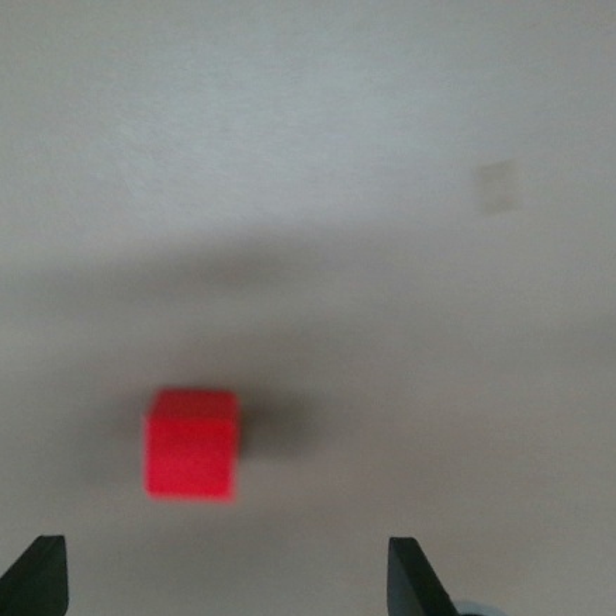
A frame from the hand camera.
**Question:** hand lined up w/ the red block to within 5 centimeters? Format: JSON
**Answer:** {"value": true}

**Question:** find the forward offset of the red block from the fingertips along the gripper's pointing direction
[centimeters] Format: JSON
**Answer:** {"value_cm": 14}

